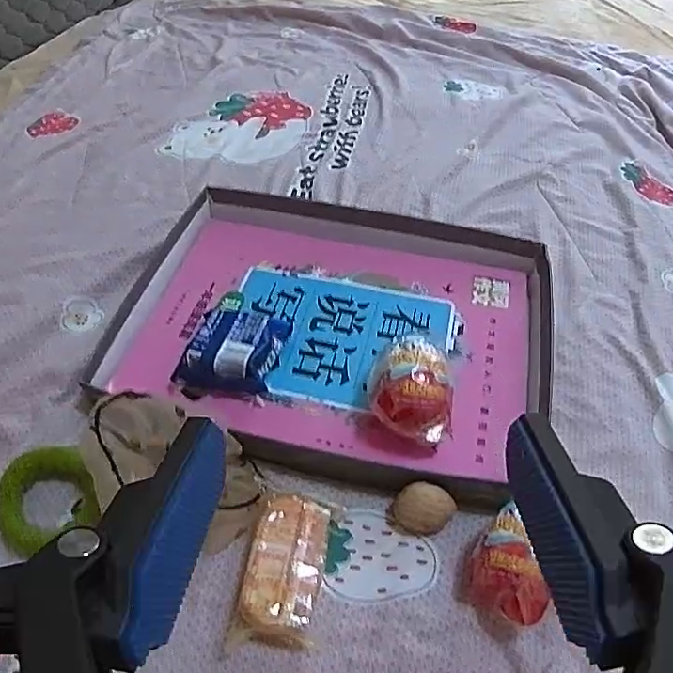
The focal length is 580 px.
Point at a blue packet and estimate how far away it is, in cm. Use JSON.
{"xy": [231, 352], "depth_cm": 37.1}
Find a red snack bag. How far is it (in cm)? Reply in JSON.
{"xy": [508, 581], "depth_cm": 25.7}
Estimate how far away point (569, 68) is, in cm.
76.3
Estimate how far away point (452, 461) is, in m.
0.347
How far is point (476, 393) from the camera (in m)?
0.387
